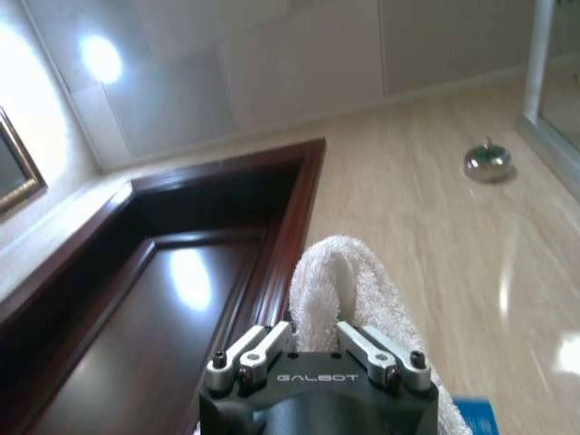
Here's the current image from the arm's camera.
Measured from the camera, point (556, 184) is 0.56 metres away.
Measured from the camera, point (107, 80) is 1.34 metres away.
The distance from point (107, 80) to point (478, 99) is 1.51 metres.
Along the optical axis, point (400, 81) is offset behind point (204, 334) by 0.36 metres.
